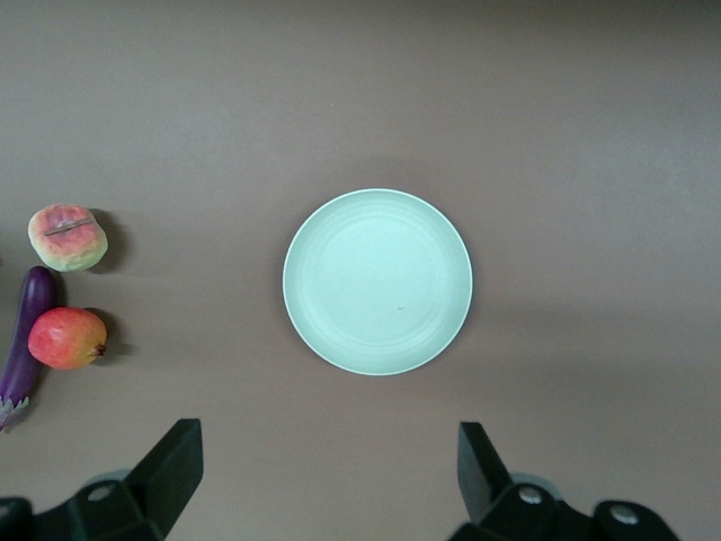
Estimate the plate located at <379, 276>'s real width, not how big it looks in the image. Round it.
9 inches
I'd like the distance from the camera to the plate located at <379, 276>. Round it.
21 inches
